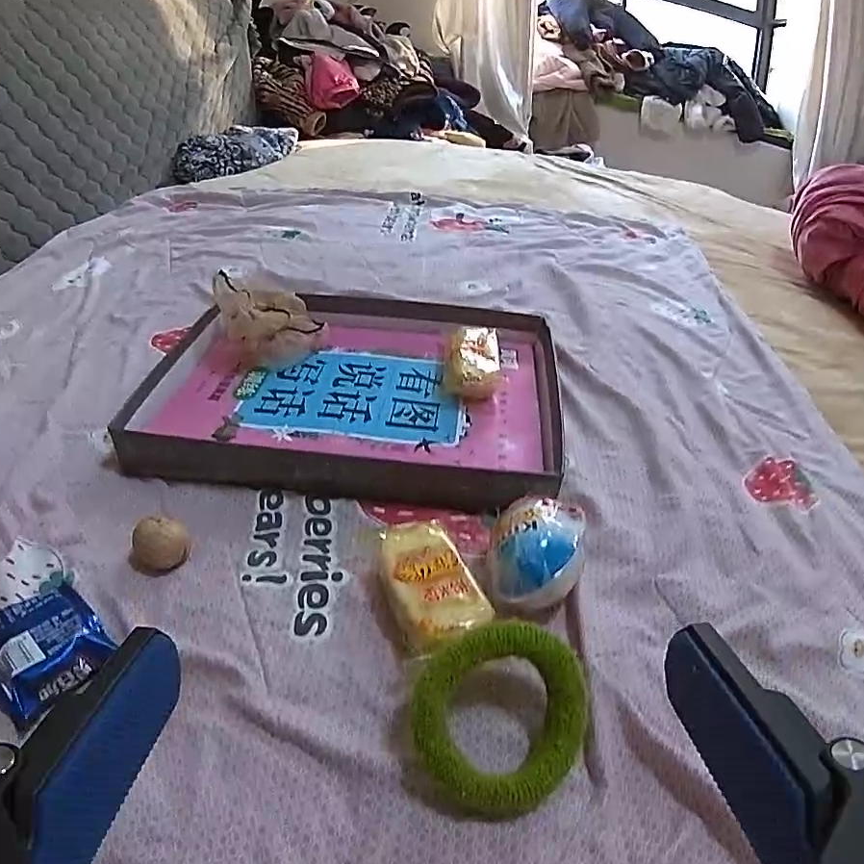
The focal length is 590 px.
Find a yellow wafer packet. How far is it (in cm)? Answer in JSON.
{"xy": [433, 597], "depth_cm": 26.5}
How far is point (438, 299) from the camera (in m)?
0.583
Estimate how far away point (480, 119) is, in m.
2.017
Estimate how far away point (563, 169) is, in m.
1.354
